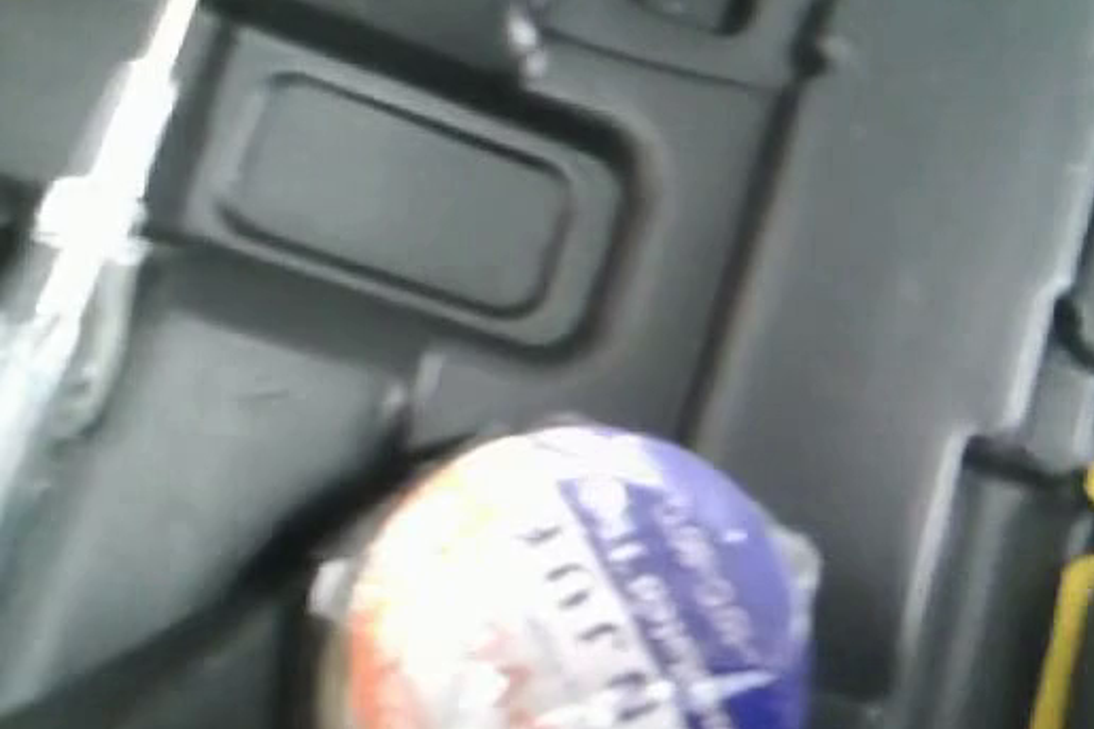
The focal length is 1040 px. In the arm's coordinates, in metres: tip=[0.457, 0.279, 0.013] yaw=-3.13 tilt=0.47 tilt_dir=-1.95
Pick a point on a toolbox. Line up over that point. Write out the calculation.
Toolbox: at (833, 207)
Spot straight below the gripper: (691, 690)
Offset right in the image: about 0.020 m
Offset up in the image: about 0.060 m
Image right, in the arm's axes = (cos(yaw), sin(yaw)) = (cos(-3.13), sin(-3.13)) = (-1.000, -0.012)
Image up, in the arm's axes = (-sin(yaw), cos(yaw)) = (0.012, -1.000)
Move = offset right * image right + offset up * image up = 0.020 * (-1.000, -0.012) + 0.060 * (0.012, -1.000) = (-0.019, -0.060) m
Goal = tip + move = (0.457, 0.279) + (-0.019, -0.060) = (0.438, 0.219) m
Length of the move = sqrt((-0.019)^2 + (-0.060)^2) = 0.063 m
Lined up before the move (within 0.02 m)? 0.063 >= 0.02, so no
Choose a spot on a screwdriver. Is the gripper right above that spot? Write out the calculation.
Screwdriver: at (81, 243)
Spot straight below the gripper: (691, 690)
Offset right in the image: about -0.069 m
Offset up in the image: about 0.050 m
Image right, in the arm's axes = (cos(yaw), sin(yaw)) = (cos(-3.13), sin(-3.13)) = (-1.000, -0.012)
Image up, in the arm's axes = (-sin(yaw), cos(yaw)) = (0.012, -1.000)
Move = offset right * image right + offset up * image up = -0.069 * (-1.000, -0.012) + 0.050 * (0.012, -1.000) = (0.070, -0.049) m
Goal = tip + move = (0.457, 0.279) + (0.070, -0.049) = (0.527, 0.230) m
Length of the move = sqrt(0.070^2 + (-0.049)^2) = 0.085 m
Lined up (within 0.02 m)? 0.085 >= 0.02, so no
